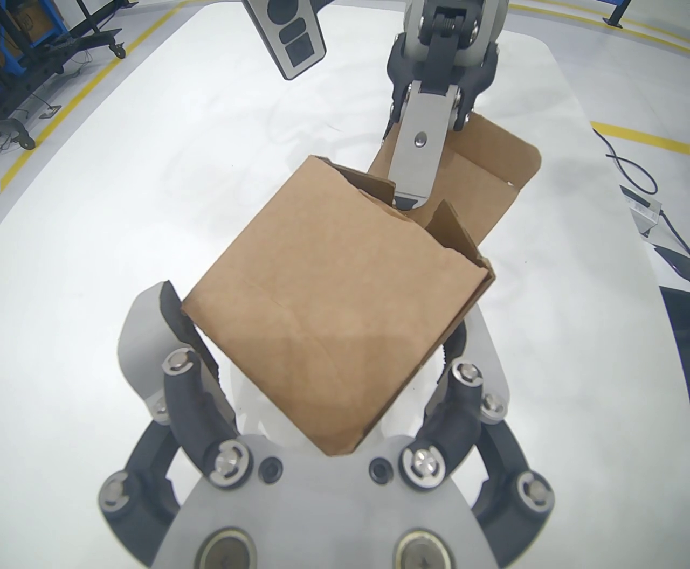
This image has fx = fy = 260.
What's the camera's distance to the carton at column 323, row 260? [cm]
10.0cm.
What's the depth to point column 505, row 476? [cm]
6.7cm.
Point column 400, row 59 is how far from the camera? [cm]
11.4cm.
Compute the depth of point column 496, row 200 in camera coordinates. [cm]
14.6cm.
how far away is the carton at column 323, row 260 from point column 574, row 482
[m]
0.194m.
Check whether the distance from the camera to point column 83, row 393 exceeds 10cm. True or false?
True.
